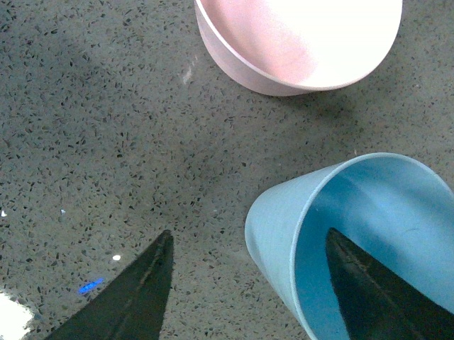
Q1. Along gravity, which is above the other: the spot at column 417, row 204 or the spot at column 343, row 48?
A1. spot at column 417, row 204

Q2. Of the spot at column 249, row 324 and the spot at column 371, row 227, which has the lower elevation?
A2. spot at column 249, row 324

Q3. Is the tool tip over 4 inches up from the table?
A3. no

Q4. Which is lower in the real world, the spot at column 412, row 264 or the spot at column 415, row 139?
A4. spot at column 415, row 139

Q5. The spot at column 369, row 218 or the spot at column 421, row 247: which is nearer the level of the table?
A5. spot at column 369, row 218

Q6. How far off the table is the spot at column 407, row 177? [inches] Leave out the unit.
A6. 3.0

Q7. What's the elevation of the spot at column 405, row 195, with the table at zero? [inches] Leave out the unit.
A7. 2.7

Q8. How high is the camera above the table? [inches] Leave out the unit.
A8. 6.5

